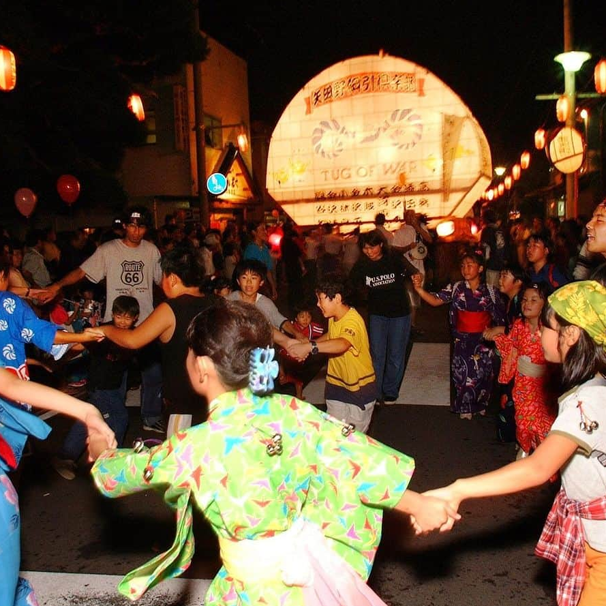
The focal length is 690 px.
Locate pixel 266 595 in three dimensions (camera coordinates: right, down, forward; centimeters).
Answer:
(-11, 88, 210)

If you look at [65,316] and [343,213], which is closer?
[65,316]

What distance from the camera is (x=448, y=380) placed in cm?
858

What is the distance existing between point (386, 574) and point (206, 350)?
99.9 inches

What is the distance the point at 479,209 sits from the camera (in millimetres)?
26453

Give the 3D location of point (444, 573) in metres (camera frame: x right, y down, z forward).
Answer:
(0.83, 1.59, 4.05)

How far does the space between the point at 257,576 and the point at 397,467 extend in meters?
0.54

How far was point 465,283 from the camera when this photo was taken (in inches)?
273

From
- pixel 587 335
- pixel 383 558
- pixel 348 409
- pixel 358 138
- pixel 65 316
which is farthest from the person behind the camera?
pixel 358 138

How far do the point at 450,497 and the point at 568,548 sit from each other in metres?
0.60

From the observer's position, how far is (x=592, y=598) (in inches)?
96.3

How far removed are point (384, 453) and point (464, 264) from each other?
190 inches

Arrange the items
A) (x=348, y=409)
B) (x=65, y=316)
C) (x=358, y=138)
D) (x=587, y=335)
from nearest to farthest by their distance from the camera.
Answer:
(x=587, y=335)
(x=348, y=409)
(x=65, y=316)
(x=358, y=138)

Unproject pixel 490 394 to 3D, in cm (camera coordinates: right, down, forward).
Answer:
(191, 93, 701)

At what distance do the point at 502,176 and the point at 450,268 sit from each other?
2540cm

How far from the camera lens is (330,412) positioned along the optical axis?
536 cm

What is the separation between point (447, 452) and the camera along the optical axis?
19.7 ft

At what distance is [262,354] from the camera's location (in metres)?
2.13

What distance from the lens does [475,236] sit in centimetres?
1953

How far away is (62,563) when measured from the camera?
4.40m

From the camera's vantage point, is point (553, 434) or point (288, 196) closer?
point (553, 434)

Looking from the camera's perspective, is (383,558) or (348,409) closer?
(383,558)

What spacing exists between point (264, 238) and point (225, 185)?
8454 mm
